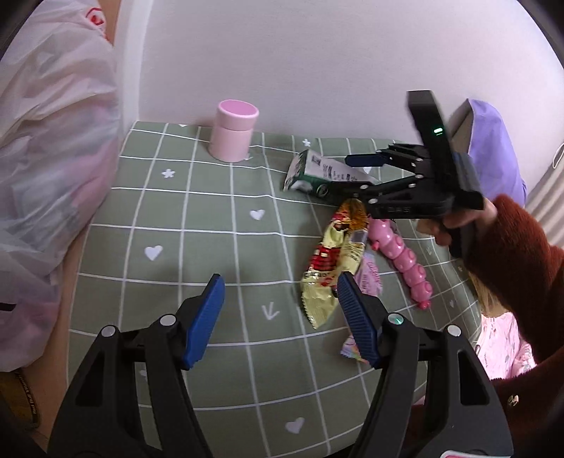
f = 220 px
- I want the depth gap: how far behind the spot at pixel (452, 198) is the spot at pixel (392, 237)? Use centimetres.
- 8.9 centimeters
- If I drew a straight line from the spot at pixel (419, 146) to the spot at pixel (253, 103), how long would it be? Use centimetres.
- 23.4 centimeters
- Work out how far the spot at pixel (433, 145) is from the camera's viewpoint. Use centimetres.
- 13.9 centimeters
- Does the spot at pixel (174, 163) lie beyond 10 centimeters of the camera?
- yes
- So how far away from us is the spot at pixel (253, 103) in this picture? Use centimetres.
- 27.6 centimeters
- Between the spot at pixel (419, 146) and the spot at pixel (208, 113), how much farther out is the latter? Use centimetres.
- 5.3 centimeters
